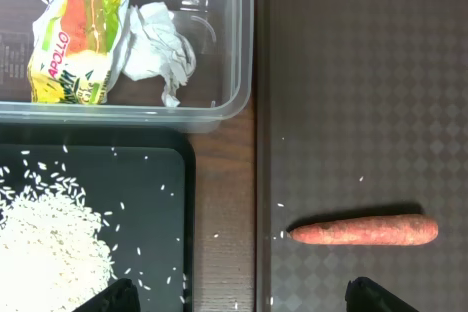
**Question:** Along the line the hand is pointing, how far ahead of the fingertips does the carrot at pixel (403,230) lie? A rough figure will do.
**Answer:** 0.16 meters

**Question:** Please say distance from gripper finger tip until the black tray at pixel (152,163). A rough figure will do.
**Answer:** 0.20 meters

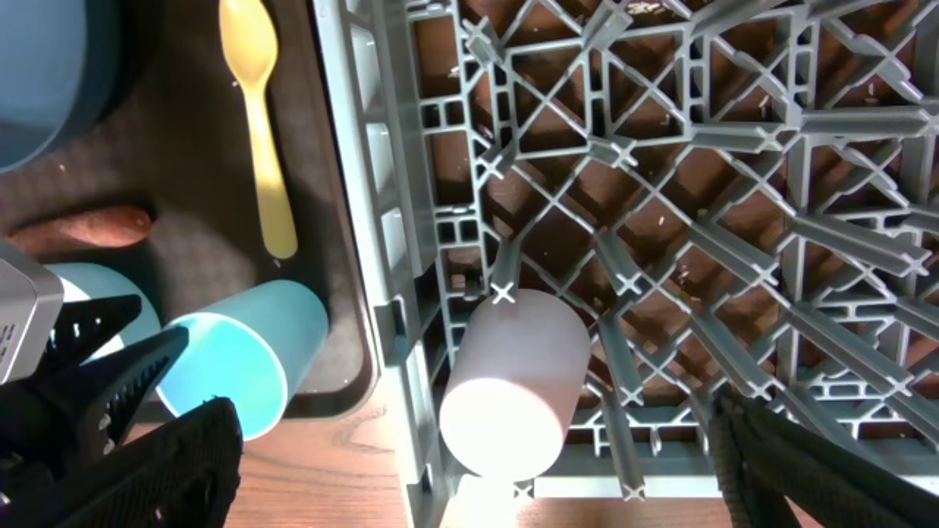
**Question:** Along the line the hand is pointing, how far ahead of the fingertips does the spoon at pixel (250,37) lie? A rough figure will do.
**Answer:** 0.23 meters

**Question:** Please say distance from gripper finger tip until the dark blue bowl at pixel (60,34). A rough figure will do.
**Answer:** 0.37 meters

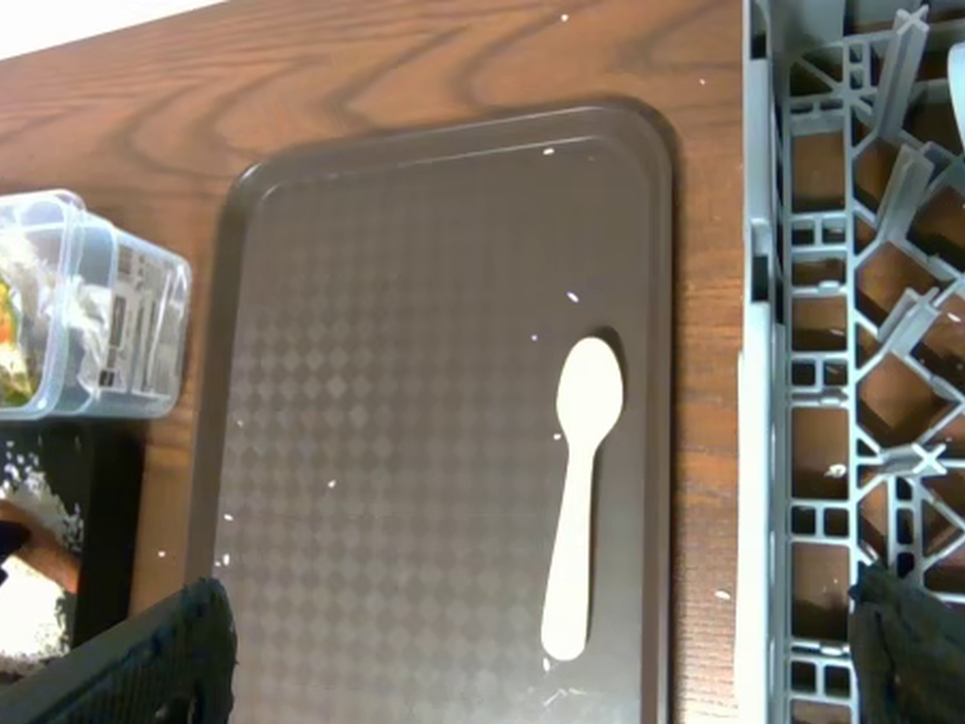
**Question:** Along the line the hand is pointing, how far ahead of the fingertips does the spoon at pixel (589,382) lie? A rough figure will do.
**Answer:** 0.25 meters

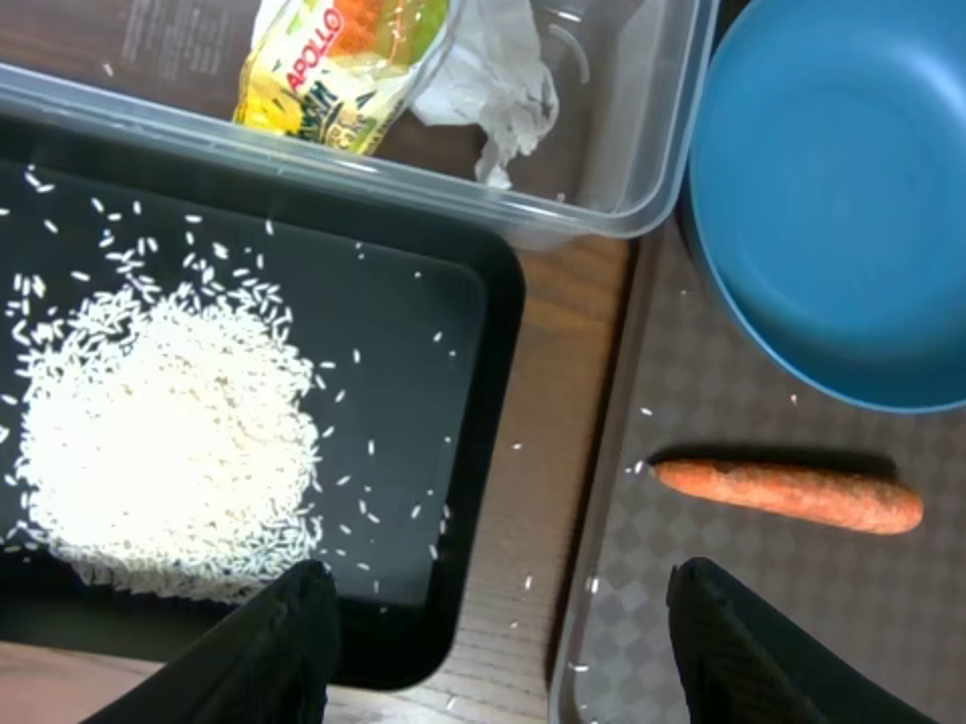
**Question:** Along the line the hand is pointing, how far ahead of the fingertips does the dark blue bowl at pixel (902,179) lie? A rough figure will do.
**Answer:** 0.26 meters

